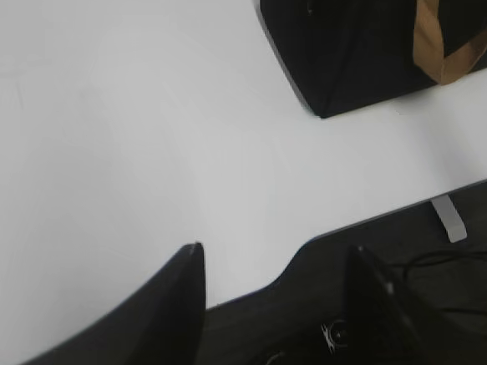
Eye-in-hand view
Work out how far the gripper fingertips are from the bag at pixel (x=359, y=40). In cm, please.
26.3

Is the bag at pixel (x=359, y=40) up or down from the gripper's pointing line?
up

